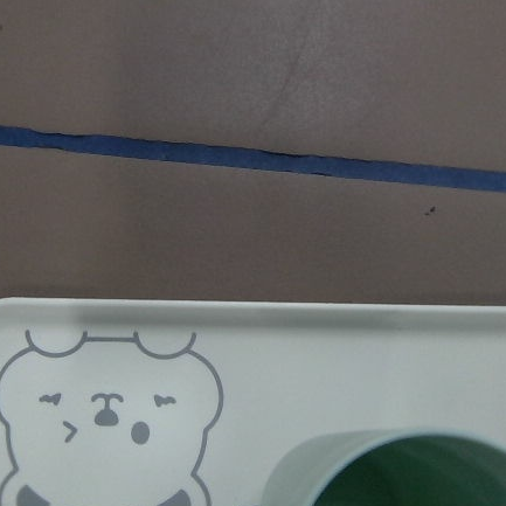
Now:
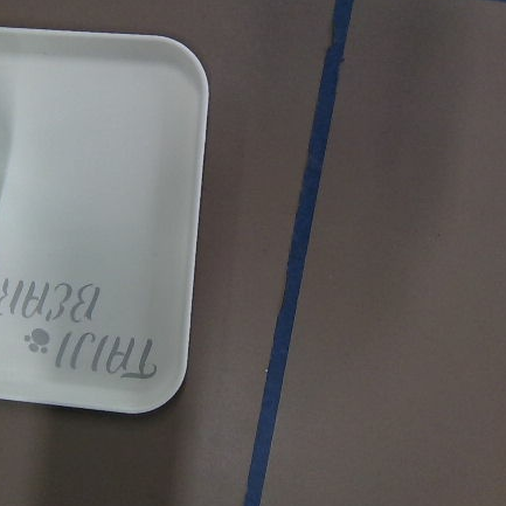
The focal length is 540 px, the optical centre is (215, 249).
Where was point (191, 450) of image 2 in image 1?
out of view
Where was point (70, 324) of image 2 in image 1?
out of view
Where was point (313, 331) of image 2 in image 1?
out of view
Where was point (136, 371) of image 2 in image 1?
out of view
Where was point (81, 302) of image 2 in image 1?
out of view
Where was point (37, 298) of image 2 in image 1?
out of view
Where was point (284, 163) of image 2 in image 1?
out of view
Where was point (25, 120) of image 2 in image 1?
[379, 422]
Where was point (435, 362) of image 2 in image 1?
out of view
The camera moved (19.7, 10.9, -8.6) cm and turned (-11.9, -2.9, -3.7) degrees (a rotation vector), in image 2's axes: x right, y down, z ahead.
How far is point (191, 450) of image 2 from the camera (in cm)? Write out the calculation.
Match in image 1: out of view, so can't triangulate
Depth by eye: about 33.1 cm
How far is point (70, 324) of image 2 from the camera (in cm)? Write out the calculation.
Match in image 1: out of view, so can't triangulate
Depth by eye: about 33.3 cm
